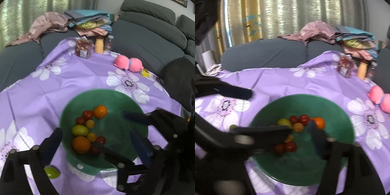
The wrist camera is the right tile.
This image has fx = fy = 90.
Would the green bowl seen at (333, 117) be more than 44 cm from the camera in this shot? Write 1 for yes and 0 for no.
0
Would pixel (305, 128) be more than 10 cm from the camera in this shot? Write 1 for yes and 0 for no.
1
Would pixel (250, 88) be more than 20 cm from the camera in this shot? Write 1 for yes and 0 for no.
1
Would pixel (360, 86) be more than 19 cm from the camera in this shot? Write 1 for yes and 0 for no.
1
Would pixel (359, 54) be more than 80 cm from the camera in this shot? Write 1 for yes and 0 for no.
0
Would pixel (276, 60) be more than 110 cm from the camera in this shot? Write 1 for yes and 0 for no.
0
